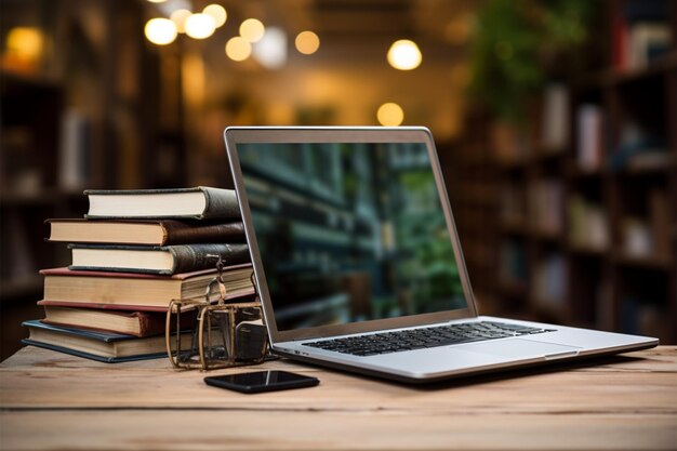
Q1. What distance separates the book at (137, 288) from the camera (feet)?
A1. It's about 4.9 feet away.

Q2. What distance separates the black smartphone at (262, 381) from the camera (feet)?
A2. It's about 4.4 feet away.

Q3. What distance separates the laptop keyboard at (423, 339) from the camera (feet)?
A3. It's about 4.8 feet away.

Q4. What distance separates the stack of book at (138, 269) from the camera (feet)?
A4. It's about 4.9 feet away.

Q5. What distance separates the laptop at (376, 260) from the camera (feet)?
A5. It's about 5.1 feet away.

